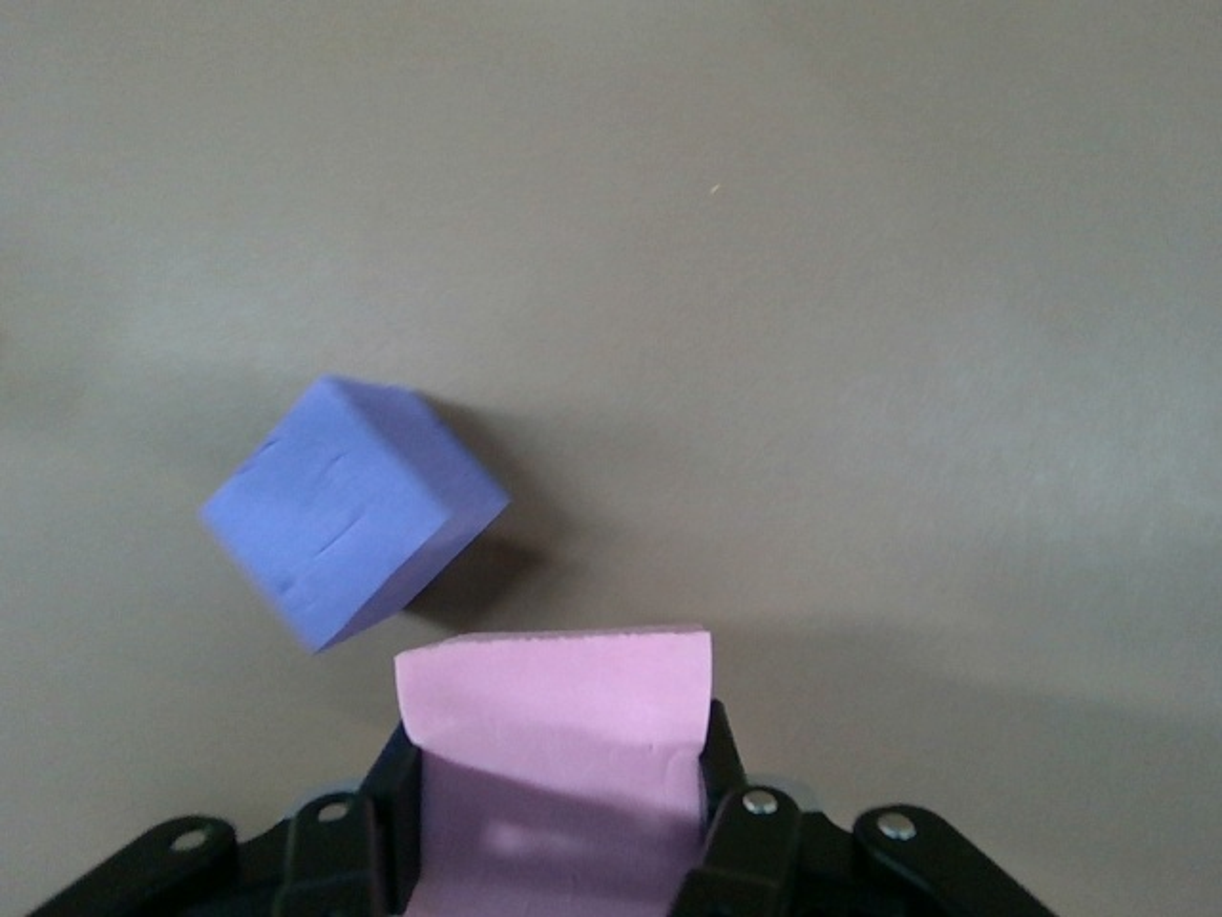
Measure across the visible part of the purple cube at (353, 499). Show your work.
Physical span ≈ 8.0 cm
Endpoints: (257, 584), (441, 423)
Span in the image = √((441 − 257)² + (584 − 423)²) = 244 px
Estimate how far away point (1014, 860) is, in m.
0.248
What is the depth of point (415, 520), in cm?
21.0
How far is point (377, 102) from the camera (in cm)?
27.8
